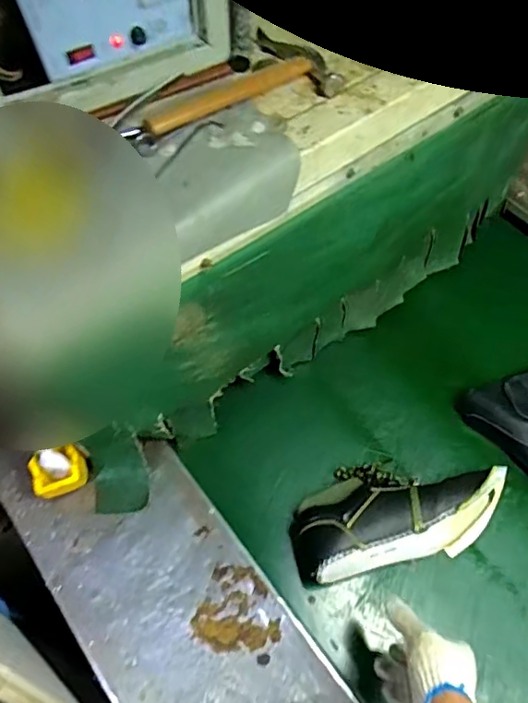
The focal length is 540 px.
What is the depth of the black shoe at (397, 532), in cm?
75.6
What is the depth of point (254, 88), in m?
0.63
